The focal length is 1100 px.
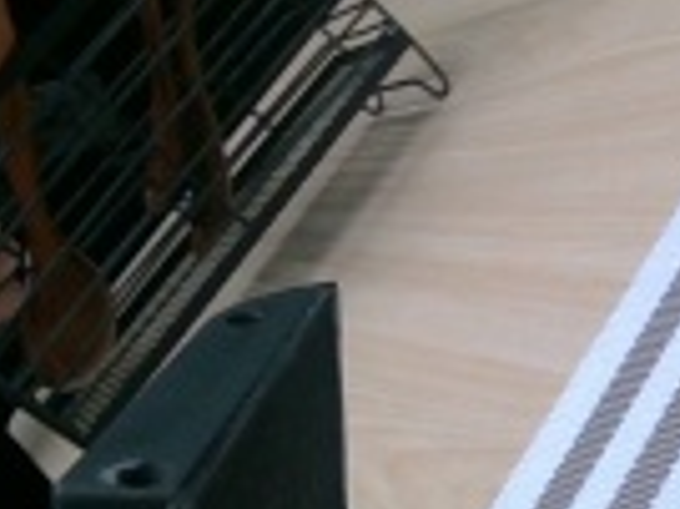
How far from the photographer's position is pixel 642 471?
0.22 metres

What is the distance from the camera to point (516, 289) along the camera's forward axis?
308mm

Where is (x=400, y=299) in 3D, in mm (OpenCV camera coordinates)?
(21, 15, 365)

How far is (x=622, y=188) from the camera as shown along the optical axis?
0.973ft

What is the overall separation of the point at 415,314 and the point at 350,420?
4.0 centimetres

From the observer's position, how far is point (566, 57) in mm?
392

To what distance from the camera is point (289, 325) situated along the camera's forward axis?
0.09 meters

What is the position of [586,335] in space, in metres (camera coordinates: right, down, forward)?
(0.061, 0.020, 0.264)

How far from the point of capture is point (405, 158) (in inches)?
17.93

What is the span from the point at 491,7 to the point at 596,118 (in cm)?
17.7

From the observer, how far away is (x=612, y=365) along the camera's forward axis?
0.25 m

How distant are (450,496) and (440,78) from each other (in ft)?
0.87

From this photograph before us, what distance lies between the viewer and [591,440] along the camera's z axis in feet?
0.77

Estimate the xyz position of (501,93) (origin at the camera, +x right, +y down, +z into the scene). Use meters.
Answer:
(0.063, -0.062, 0.420)

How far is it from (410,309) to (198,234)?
15.0 cm

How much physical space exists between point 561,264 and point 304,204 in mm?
237

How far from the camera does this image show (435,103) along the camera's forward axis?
18.67 inches

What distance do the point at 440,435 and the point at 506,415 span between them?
25 millimetres
